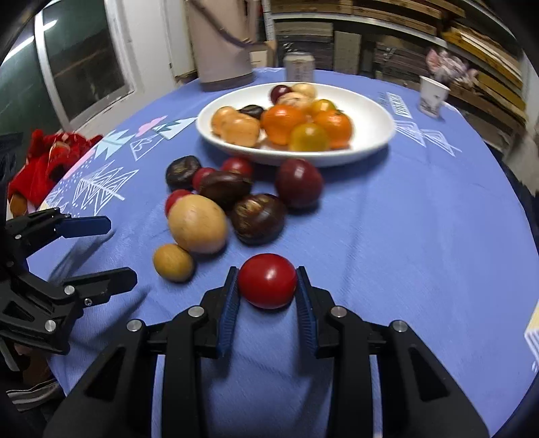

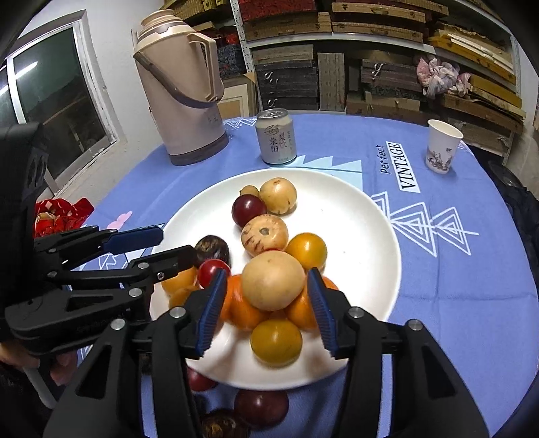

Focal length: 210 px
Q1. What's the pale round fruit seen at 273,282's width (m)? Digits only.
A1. 0.043

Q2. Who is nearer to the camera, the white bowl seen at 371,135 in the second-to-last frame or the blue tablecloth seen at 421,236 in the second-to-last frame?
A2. blue tablecloth

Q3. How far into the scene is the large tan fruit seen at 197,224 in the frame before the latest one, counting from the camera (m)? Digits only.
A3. 0.118

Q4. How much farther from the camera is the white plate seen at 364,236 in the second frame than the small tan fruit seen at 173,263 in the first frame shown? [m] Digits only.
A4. 0.081

